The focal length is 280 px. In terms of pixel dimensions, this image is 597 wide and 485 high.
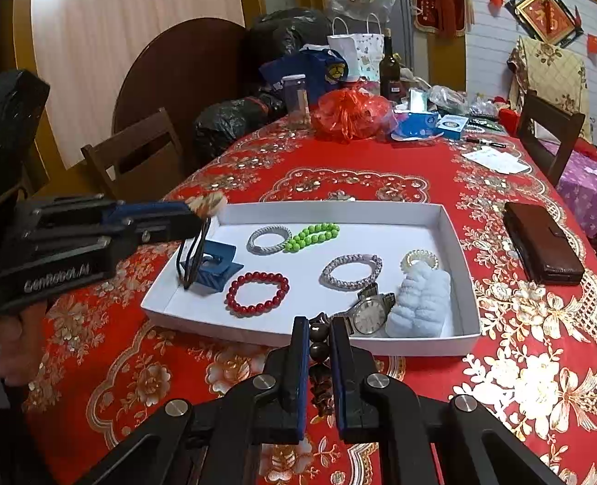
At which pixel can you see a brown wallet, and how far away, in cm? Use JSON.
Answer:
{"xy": [542, 243], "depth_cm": 27.1}

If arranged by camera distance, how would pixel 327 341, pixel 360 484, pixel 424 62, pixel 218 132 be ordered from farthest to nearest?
pixel 424 62 > pixel 218 132 > pixel 360 484 > pixel 327 341

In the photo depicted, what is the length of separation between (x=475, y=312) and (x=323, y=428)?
0.162 m

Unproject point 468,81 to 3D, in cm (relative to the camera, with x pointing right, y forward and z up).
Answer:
(155.4, 198.7, 153.3)

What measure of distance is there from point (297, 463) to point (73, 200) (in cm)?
24.3

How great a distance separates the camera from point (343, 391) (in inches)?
2.95

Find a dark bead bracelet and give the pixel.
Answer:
[320, 341]

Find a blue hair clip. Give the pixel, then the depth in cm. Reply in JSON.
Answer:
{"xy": [214, 270], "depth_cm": 31.2}

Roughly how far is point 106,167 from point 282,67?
0.653 meters

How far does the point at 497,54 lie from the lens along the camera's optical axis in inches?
66.17

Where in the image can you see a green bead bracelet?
[312,237]

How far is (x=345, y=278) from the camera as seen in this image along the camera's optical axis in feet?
1.004

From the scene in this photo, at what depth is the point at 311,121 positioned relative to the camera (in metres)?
0.774

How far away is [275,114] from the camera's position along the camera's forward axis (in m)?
1.162

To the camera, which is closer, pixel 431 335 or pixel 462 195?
pixel 431 335

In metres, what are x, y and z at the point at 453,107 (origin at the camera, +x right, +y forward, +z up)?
(0.543, 0.816, 0.487)

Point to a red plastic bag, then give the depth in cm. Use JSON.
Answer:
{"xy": [349, 114], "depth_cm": 68.1}

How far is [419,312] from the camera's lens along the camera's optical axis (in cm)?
21.2

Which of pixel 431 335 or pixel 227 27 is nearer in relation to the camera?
pixel 431 335

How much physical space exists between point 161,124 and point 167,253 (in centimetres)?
74.8

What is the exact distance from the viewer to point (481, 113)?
834mm

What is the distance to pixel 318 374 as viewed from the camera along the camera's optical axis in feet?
0.379

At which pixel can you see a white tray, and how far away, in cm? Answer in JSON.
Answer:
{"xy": [452, 251], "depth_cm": 29.0}
